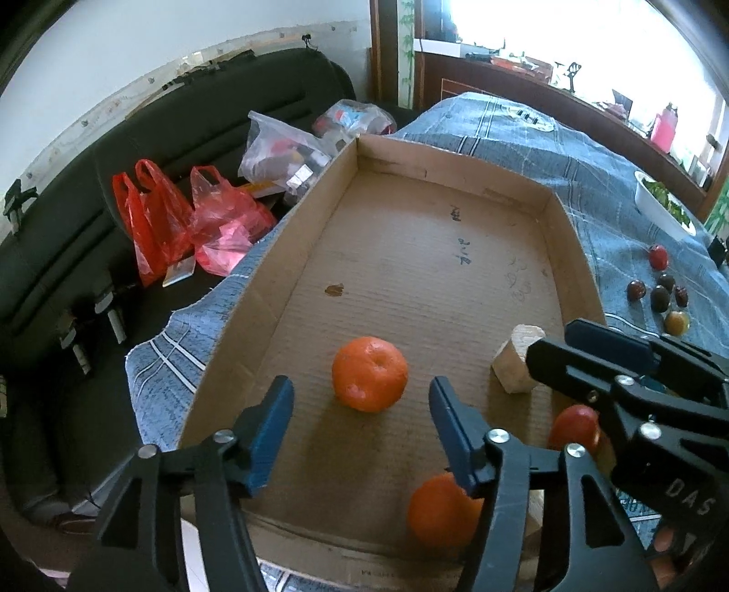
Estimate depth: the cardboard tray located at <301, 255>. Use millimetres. It's 174 mm away.
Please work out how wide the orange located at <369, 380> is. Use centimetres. The orange located at <369, 380>: about 3.3 cm.
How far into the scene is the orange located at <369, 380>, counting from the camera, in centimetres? It's 11.2 cm away.
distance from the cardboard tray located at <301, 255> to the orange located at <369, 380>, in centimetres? Around 9.8 cm, point to point.
